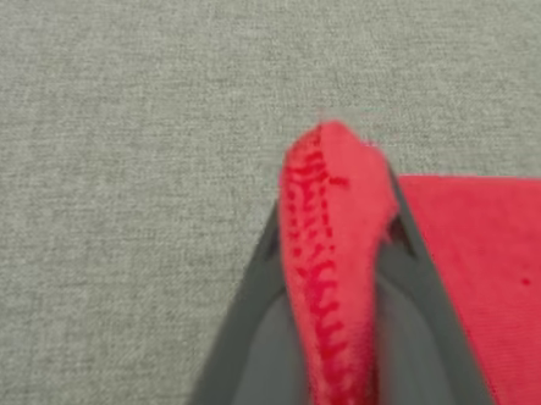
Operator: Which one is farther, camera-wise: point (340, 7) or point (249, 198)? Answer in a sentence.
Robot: Ranking point (340, 7) and point (249, 198) by depth, the farther comes out as point (340, 7).
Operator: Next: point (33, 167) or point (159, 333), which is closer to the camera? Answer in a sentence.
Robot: Of point (33, 167) and point (159, 333), the shallower in depth is point (159, 333).
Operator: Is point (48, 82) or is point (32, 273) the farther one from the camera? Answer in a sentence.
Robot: Checking point (48, 82) against point (32, 273), the farther from the camera turns out to be point (48, 82).
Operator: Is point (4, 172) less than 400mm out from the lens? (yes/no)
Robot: Yes
